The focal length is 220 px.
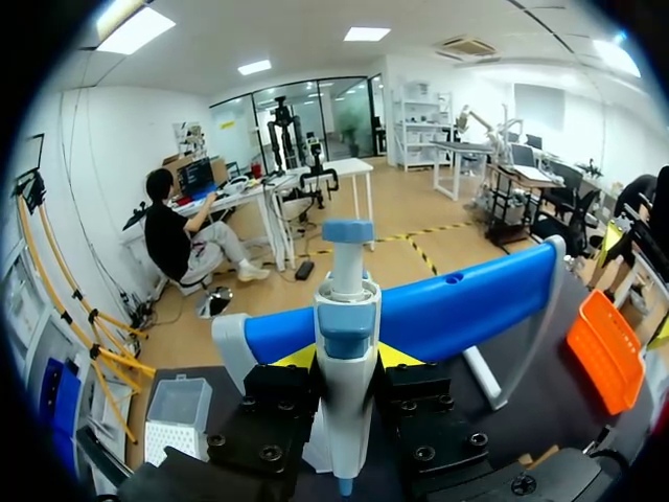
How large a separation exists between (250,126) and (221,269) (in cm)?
410.5

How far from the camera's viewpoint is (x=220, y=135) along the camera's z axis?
4.114m

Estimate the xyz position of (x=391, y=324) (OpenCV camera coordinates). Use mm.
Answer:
(27, 37, 125)

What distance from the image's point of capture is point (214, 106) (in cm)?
364.3

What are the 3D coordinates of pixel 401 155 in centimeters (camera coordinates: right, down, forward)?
(114.3, -213.0, 399.8)

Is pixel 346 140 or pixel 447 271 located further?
pixel 346 140

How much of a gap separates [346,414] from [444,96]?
522.7cm

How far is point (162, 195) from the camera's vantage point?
103.0 centimetres

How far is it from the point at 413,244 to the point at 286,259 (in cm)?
117.5

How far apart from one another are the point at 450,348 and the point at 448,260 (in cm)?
178.1

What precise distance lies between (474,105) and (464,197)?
9.976 ft

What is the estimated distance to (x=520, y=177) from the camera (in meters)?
1.307

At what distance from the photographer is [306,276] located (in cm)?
175.2

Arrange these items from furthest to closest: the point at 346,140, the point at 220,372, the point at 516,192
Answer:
the point at 346,140, the point at 516,192, the point at 220,372

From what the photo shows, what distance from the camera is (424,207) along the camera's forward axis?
257.8cm

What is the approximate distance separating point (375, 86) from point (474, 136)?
8.662ft

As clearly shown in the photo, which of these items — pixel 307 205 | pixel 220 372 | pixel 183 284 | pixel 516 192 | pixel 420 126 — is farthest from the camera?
pixel 420 126

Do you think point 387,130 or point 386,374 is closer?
point 386,374

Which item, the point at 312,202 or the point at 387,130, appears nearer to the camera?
the point at 312,202

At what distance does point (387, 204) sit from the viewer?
9.010 ft

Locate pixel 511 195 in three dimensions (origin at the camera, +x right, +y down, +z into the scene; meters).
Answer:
(1.984, -0.790, 2.009)

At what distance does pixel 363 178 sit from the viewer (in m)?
3.835

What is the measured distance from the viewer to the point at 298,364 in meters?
0.088
